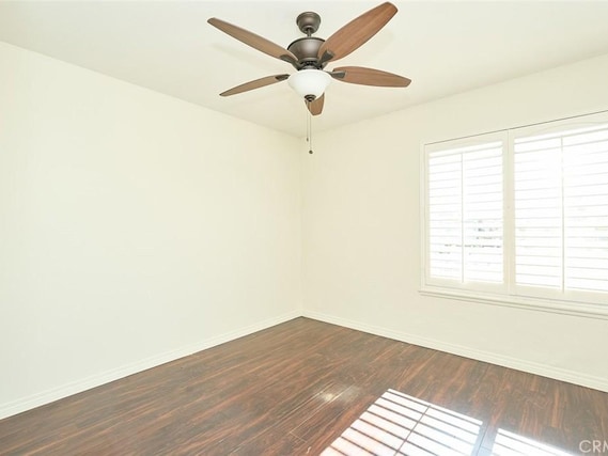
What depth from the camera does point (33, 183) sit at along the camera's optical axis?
7.56ft

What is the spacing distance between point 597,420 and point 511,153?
2.09 meters

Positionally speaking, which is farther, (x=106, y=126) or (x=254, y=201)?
(x=254, y=201)

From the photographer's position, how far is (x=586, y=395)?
7.50 ft

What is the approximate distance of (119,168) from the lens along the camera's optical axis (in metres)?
2.73

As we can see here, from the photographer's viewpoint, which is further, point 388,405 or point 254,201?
point 254,201

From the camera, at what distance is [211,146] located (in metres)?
3.42

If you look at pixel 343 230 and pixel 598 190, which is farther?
pixel 343 230

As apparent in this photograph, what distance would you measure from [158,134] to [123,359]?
2.11 metres

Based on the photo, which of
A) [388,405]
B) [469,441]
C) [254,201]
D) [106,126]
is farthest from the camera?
[254,201]

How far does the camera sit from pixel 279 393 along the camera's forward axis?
2.40 metres

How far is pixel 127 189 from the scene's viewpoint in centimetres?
279

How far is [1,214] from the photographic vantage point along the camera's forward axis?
217cm

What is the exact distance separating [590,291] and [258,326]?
331cm

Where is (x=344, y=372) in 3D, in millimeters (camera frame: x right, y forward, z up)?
(365, 2730, -1291)

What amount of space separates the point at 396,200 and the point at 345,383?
6.64ft

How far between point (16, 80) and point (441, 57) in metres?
3.17

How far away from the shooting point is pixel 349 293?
156 inches

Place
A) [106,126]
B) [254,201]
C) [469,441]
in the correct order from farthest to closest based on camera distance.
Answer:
[254,201] > [106,126] > [469,441]

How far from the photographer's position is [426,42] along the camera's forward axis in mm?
2182

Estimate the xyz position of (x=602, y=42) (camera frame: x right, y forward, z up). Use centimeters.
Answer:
(217, 219, 135)

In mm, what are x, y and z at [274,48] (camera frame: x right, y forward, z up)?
(-159, 1636, 962)

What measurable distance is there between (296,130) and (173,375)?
3203 millimetres
